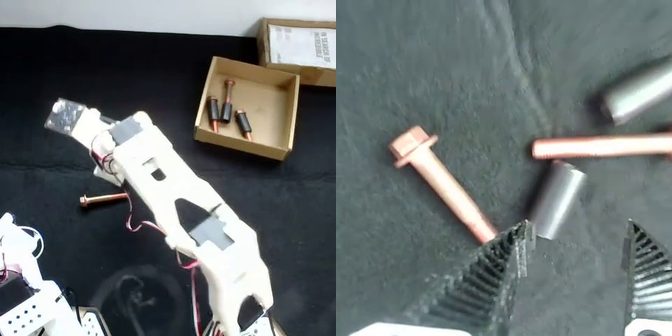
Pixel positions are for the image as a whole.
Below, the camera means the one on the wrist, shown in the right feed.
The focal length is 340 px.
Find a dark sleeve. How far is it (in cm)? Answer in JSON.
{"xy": [558, 199], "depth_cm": 17.8}
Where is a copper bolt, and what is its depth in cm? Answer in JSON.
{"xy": [442, 183], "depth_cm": 16.6}
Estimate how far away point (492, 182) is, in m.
0.185
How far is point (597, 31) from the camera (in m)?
0.184
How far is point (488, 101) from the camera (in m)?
0.179
